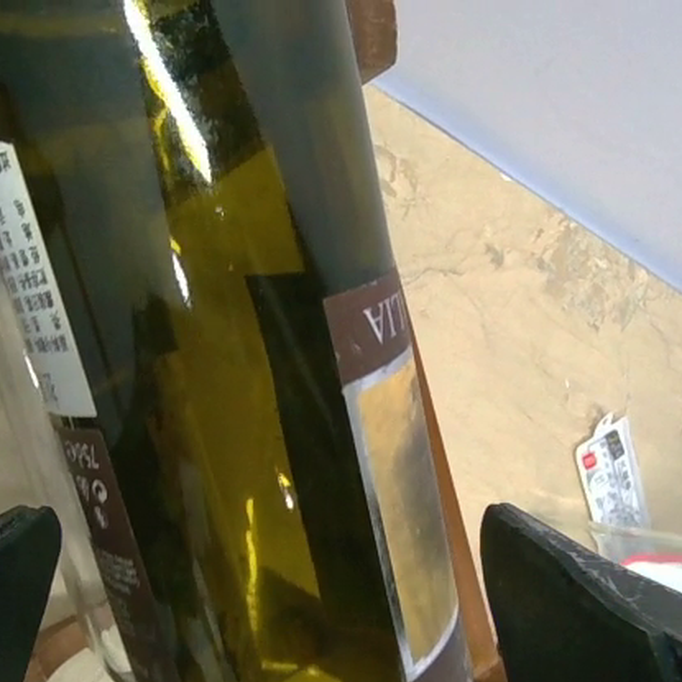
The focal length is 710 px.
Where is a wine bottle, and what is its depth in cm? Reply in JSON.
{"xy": [163, 114], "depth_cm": 10.3}
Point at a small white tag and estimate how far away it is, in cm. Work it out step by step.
Location: (603, 456)
Endpoints: (598, 423), (620, 524)
Size in pixels = √((620 − 598)² + (524 − 423)²) = 103 px
True size ≈ 9.8 cm
Distance from the camera = focal length × true size / size in pixels = 710 × 9.8 / 103 = 67.6 cm
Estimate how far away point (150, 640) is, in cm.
13.0
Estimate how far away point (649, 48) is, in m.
0.43
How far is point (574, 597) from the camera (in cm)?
9.9
